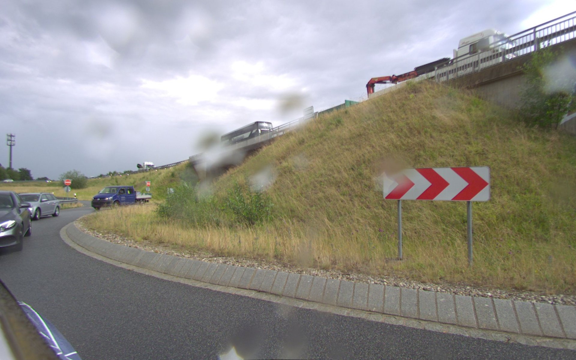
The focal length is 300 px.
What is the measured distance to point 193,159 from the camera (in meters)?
55.9

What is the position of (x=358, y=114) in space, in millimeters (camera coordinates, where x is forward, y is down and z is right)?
(16169, -3386, 4074)

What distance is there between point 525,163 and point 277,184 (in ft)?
28.6

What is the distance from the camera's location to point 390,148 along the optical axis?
10503mm

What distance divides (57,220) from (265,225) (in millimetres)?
13233

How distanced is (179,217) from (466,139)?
10.3 m

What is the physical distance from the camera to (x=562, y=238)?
578 cm

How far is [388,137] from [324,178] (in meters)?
3.05

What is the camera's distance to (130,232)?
28.3ft

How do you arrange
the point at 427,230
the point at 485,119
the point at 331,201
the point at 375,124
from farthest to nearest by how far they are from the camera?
1. the point at 375,124
2. the point at 485,119
3. the point at 331,201
4. the point at 427,230

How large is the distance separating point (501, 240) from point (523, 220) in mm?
882

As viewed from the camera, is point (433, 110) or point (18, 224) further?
point (433, 110)

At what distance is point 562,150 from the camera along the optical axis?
8.45 m

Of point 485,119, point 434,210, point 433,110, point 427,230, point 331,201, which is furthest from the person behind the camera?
point 433,110

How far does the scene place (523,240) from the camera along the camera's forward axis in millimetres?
5973

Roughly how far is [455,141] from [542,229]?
4.22 metres

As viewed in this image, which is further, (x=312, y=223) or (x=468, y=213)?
(x=312, y=223)

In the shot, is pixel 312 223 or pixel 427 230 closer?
pixel 427 230

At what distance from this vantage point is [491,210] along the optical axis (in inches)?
267

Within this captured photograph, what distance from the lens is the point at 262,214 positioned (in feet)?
31.0

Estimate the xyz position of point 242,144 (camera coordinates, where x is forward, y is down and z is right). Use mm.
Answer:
(38230, -4309, -5184)

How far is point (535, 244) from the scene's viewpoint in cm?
572

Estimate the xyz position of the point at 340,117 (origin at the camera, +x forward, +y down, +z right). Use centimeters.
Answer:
(1654, -330, 314)
